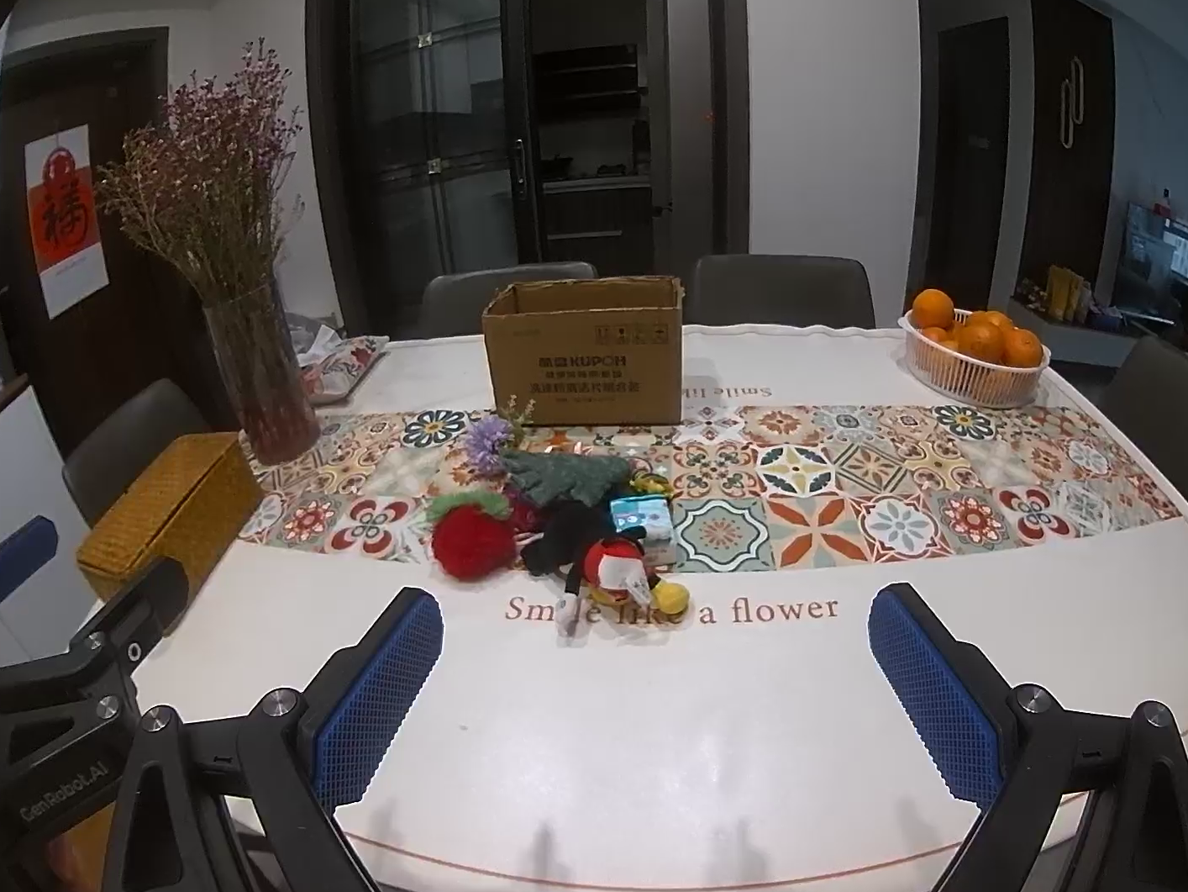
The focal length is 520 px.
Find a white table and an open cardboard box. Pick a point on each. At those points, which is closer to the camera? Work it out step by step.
White table: at (731, 744), depth: about 30.6 cm
Open cardboard box: at (588, 366), depth: about 59.8 cm
Comparison: 30.6 < 59.8
Closer: white table
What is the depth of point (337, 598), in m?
0.408
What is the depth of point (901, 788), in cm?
26.0
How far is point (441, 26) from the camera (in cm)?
127.6
